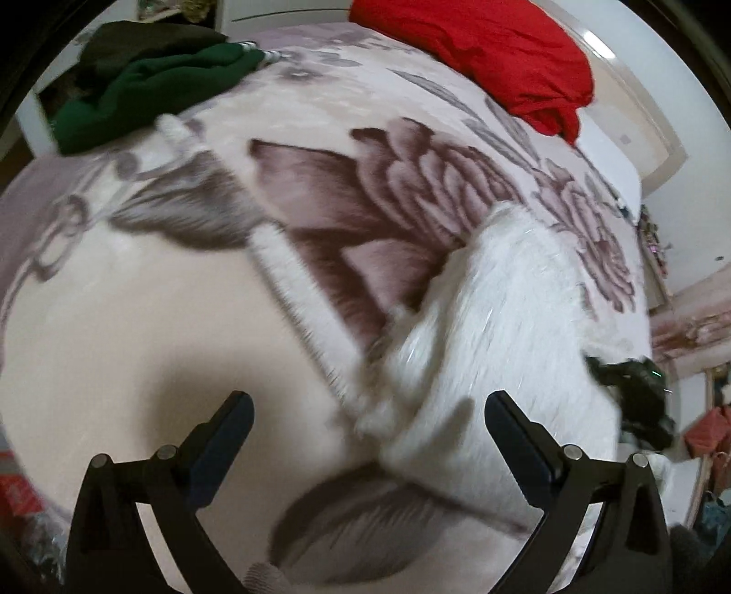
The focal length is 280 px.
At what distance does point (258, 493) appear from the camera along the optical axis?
16.0 cm

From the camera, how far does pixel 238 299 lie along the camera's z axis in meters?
0.199

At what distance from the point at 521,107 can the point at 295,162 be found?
674 millimetres

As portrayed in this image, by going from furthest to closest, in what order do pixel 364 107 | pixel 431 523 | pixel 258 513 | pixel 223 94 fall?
1. pixel 364 107
2. pixel 223 94
3. pixel 431 523
4. pixel 258 513

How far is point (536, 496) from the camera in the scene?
0.063m

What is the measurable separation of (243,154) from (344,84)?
231mm

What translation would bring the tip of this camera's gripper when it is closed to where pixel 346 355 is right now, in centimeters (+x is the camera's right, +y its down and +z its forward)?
(-1.0, -0.4, 7.1)

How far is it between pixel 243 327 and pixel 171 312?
0.197ft

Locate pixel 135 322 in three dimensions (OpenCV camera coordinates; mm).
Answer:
(-172, 8, 165)

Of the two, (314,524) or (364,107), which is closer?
(314,524)

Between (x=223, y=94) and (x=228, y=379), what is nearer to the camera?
(x=228, y=379)

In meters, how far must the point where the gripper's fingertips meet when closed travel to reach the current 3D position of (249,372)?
0.097

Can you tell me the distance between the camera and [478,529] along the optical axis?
0.196 meters

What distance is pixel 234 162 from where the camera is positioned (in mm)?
229

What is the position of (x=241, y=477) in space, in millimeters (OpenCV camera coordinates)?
(-84, 116, 160)

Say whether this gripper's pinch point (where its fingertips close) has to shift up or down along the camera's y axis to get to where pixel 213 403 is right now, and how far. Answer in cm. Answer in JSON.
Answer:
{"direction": "down", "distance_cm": 2.9}

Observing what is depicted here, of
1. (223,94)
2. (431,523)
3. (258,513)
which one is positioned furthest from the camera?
(223,94)

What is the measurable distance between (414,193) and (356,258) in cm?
11.7

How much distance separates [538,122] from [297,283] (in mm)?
847

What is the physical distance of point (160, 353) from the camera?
6.56 inches

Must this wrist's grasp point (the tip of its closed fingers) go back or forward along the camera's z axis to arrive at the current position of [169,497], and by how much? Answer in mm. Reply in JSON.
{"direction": "back", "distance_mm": 84}

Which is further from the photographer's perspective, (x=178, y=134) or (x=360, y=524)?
(x=178, y=134)

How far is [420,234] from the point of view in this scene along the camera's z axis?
27.4 centimetres

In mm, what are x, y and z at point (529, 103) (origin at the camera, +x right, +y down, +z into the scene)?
(453, -561, 499)

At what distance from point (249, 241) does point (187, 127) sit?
0.627 feet

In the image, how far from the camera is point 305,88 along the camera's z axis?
29.9 cm

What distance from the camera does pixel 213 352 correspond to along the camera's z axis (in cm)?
18.1
